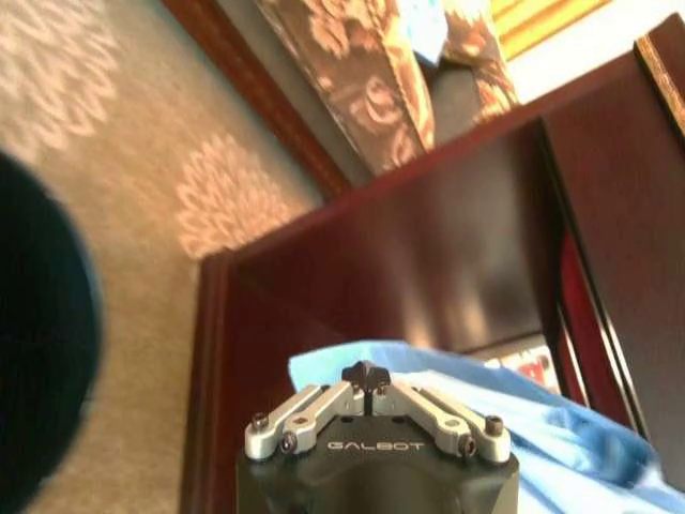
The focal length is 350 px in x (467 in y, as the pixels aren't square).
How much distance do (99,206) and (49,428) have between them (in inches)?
14.51

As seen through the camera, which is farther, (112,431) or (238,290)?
(238,290)

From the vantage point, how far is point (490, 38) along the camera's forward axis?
115.5 cm

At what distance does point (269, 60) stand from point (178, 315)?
1.572 ft

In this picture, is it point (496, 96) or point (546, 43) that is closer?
point (496, 96)

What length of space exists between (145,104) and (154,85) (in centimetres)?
5.1

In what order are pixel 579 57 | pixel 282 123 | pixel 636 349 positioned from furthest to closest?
pixel 579 57
pixel 282 123
pixel 636 349

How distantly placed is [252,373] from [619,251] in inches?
22.99

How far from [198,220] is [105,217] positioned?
19.7cm

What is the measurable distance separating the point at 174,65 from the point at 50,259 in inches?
23.20

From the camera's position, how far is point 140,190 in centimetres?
64.4

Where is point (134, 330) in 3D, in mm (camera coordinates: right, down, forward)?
(-356, 86, 579)

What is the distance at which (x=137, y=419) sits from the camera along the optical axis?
1.812ft

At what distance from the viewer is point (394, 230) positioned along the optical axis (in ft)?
1.939

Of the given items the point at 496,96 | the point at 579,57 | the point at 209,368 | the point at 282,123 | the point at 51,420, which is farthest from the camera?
the point at 579,57

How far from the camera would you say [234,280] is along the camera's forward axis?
0.696 metres

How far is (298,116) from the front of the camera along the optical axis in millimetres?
952

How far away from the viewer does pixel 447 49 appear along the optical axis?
3.489 feet

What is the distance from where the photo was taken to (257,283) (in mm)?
702

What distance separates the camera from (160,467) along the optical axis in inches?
22.33

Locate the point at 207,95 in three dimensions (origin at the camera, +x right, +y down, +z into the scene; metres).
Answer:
(-0.347, -0.309, 0.858)

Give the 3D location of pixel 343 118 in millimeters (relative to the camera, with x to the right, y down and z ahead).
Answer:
(-9, -261, 843)

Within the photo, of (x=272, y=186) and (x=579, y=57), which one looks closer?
(x=272, y=186)
